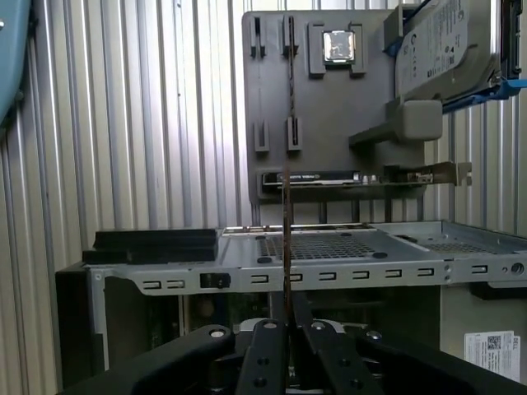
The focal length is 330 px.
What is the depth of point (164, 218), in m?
0.37
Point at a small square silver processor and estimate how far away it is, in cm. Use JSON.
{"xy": [339, 41], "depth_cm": 35.1}
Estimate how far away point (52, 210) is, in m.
0.37
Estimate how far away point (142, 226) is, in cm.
37.3
